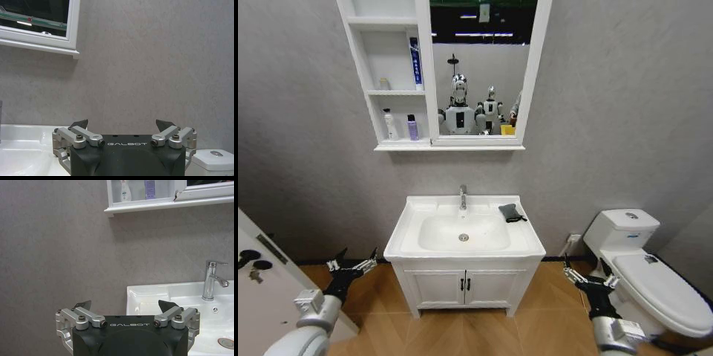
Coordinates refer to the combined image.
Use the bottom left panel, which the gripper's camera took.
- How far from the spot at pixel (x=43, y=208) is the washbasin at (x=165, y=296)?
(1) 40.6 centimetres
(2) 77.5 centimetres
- 2
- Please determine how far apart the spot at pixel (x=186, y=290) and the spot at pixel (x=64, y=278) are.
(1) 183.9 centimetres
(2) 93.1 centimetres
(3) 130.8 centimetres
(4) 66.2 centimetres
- 4
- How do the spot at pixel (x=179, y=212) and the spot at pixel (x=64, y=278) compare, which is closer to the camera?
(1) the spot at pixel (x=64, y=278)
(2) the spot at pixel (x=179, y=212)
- 2
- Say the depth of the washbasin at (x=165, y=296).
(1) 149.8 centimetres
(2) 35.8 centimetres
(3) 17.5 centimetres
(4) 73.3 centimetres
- 4
